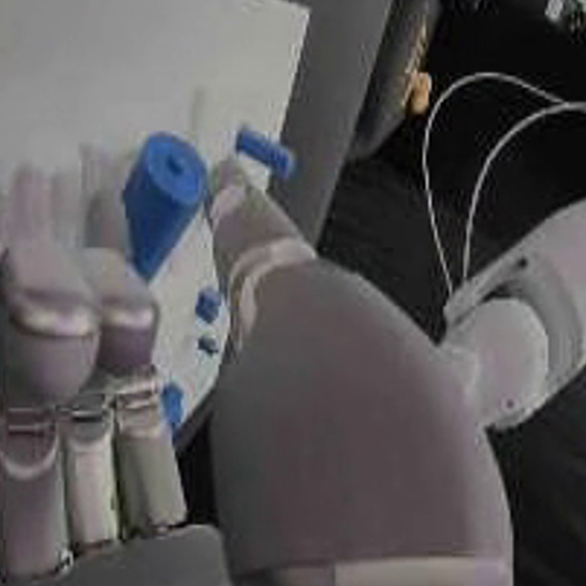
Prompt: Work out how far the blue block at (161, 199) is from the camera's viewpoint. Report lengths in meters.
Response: 0.150 meters

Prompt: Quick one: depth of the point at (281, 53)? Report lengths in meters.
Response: 0.282 meters

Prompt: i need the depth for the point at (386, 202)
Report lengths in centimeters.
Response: 260.4 centimeters

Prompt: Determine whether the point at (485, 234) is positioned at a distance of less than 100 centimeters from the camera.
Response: nope

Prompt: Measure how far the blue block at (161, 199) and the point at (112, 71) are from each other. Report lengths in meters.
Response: 0.049 meters

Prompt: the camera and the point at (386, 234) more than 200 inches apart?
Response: nope

